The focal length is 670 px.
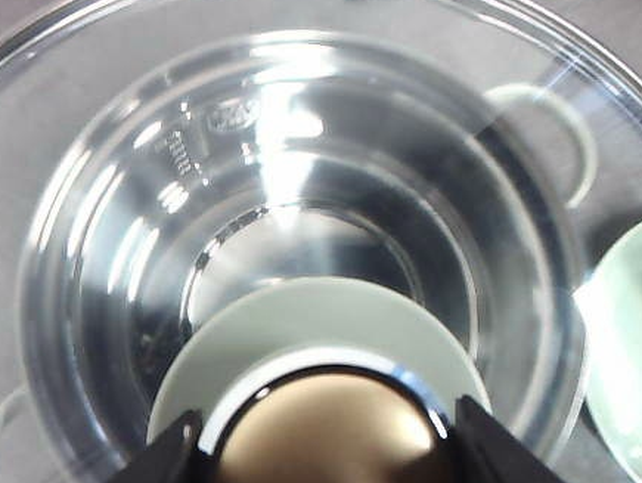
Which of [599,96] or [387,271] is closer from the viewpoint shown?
[599,96]

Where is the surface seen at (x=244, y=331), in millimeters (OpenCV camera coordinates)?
(-15, 18, 130)

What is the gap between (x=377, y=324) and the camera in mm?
131

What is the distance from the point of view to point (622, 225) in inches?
17.81

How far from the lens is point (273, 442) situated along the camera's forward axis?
0.10 metres

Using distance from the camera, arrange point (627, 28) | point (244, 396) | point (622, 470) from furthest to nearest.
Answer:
point (627, 28), point (622, 470), point (244, 396)

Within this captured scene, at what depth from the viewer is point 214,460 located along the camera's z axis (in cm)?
10.5

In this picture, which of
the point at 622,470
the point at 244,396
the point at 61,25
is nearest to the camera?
the point at 244,396

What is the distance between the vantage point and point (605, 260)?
43.6 centimetres

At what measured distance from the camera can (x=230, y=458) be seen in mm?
105

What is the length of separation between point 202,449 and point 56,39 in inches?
4.18

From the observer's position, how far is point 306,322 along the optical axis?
0.13 metres

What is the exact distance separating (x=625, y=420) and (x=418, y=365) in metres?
0.34

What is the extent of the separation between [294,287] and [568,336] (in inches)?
6.97

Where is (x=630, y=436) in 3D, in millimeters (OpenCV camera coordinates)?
(193, 121, 411)

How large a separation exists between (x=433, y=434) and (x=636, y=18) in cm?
47.8

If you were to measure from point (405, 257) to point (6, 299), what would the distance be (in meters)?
0.24

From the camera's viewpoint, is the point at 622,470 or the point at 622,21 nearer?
the point at 622,470

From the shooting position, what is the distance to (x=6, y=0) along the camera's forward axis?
46.0cm

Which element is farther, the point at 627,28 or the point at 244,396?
the point at 627,28

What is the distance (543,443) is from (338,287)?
0.565ft

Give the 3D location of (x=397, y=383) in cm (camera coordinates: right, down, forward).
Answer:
(1.3, 2.3, 10.8)

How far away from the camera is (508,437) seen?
10.4cm
